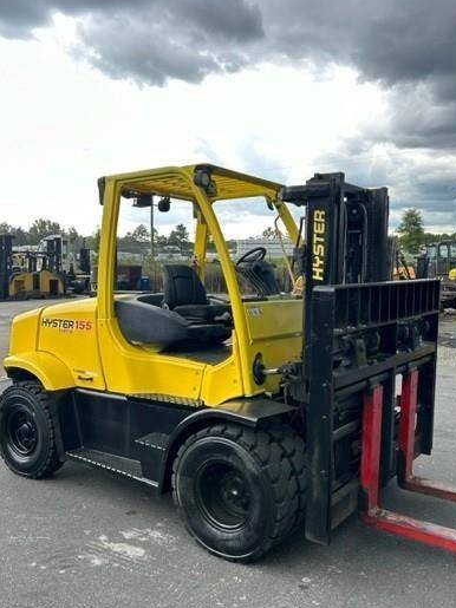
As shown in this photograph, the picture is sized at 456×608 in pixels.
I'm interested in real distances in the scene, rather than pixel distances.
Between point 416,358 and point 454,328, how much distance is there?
1344 cm

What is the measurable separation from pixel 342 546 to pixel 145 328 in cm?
192

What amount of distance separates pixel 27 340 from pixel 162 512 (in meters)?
1.93

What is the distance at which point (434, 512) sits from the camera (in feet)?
13.5

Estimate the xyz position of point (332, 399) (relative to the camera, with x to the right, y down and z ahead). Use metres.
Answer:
(0.56, 0.52, 3.12)

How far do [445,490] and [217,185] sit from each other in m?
2.65

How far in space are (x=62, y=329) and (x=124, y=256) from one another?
2.77ft

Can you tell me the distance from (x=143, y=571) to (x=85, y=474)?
5.60 ft

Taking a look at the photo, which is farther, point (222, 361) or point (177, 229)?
point (177, 229)

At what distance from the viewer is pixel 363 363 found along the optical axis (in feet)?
11.4

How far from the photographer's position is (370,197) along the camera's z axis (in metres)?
3.80

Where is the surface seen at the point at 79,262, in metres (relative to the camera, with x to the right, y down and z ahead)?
(-9.31, -2.59, 36.33)

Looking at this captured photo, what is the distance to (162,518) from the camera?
13.1 ft

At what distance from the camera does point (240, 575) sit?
327cm

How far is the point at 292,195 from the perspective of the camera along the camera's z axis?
3467 millimetres

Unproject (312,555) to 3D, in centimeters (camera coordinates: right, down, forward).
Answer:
(51, 152, 349)

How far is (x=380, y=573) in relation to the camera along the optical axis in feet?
10.8

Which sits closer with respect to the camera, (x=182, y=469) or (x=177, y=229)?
(x=182, y=469)

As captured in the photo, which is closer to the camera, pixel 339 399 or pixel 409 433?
pixel 339 399

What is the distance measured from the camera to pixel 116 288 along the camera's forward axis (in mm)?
4275

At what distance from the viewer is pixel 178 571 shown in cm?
331
